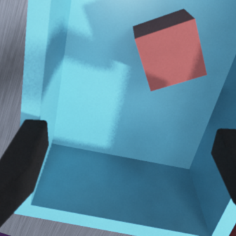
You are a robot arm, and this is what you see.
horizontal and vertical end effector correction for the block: 1.8 centimeters to the right, 2.9 centimeters up
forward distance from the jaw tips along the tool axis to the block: 2.9 centimeters
